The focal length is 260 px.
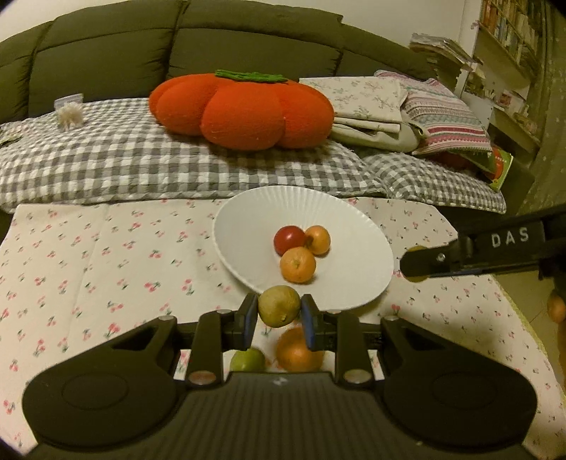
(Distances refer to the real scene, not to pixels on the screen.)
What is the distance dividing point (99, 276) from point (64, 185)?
18.8 cm

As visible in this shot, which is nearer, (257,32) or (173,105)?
(173,105)

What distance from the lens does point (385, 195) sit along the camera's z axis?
453 millimetres

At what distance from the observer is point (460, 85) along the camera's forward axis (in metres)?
1.071

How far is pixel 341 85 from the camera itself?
646mm

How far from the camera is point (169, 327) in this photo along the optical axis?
0.282 feet

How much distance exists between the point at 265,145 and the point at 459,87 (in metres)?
1.475

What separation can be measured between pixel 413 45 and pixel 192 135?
50.25 inches

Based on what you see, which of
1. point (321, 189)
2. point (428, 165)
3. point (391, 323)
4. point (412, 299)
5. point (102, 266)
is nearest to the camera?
point (391, 323)

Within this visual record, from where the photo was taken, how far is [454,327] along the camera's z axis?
0.263m

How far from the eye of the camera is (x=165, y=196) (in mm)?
352

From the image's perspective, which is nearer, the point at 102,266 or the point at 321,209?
the point at 102,266

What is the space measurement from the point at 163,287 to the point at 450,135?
0.729 m

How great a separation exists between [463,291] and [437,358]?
34.5 cm

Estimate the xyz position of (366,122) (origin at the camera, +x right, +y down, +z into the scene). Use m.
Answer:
(0.212, -0.280, 0.572)

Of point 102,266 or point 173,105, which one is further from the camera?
point 173,105

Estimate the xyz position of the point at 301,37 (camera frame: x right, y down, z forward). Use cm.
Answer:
(7.8, -68.9, 71.0)

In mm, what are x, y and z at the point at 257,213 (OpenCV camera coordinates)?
(-28, -31, 335)

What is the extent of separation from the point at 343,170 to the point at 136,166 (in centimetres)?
35.3

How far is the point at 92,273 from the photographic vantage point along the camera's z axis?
0.782 ft

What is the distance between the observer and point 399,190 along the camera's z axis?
0.492 m

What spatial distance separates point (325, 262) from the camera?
1.034ft

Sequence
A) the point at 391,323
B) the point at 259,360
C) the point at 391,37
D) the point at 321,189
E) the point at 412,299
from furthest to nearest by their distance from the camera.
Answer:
the point at 391,37
the point at 321,189
the point at 412,299
the point at 259,360
the point at 391,323
